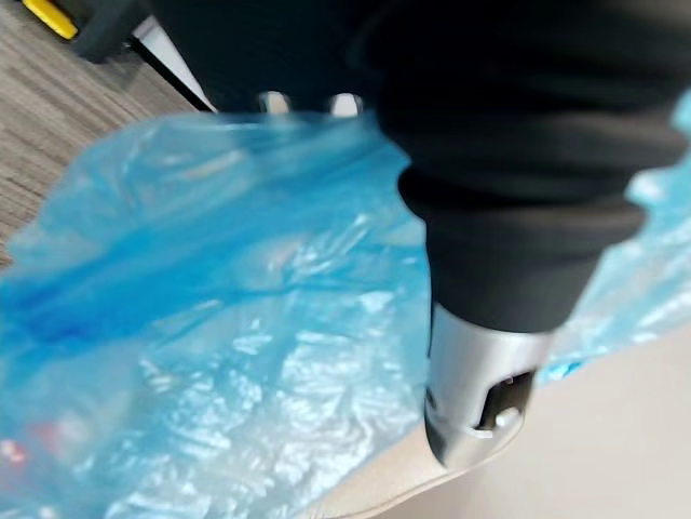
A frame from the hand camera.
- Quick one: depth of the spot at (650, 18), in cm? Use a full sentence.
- The spot at (650, 18) has a depth from the camera of 5.6 cm.
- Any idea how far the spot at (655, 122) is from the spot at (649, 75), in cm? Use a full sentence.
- A straight line from the spot at (655, 122) to the spot at (649, 75) would be 1.4 cm long.
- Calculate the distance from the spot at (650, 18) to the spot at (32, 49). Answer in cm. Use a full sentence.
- A string stretched from the spot at (650, 18) to the spot at (32, 49) would measure 134.4 cm.
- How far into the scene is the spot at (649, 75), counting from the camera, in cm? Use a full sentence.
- In camera coordinates, the spot at (649, 75) has a depth of 6.3 cm.
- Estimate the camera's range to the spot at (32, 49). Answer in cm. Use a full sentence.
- The distance between the lens and the spot at (32, 49) is 86.2 cm.
